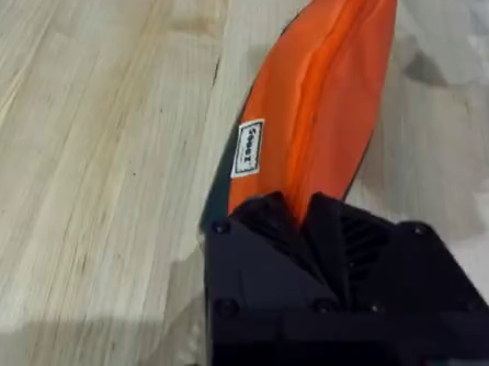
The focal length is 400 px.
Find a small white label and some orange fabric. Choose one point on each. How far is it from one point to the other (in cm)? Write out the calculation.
Small white label: at (247, 159), depth ≈ 23.5 cm
Orange fabric: at (319, 81), depth ≈ 20.6 cm
Offset across the image ≈ 5.2 cm
Depth offset = 23.5 - 20.6 = 2.9 cm
Distance = √(offset across the image² + depth offset²) = √(5.2² + 2.9²) = 6.0 cm
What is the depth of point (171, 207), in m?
0.26
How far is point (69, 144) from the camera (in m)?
0.27
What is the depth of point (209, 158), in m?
0.28
